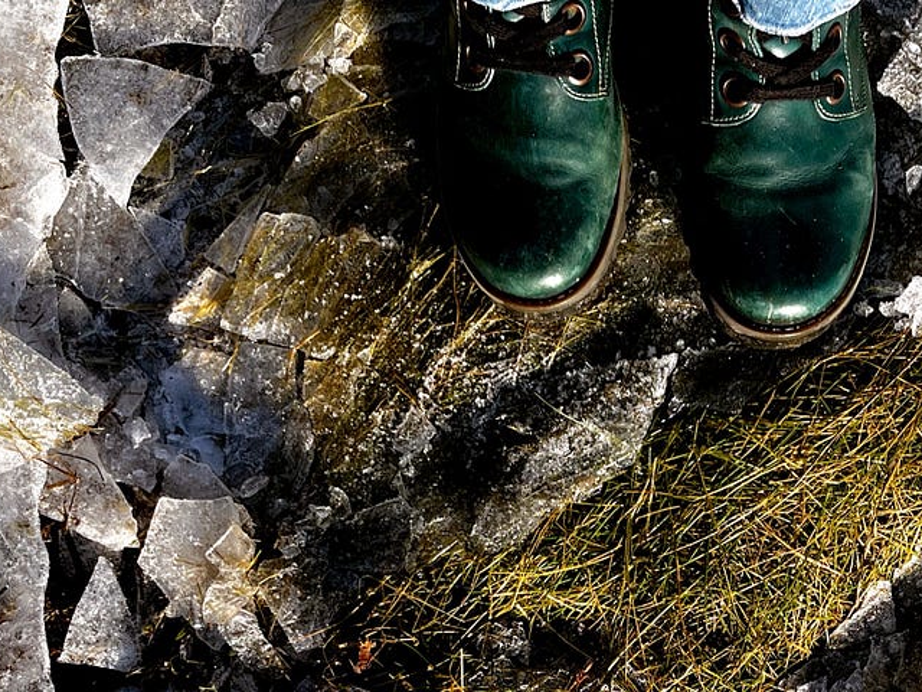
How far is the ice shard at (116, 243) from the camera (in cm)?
118.3
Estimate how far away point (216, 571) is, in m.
1.167
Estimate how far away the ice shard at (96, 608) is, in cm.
117.5
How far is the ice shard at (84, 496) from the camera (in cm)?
117.2
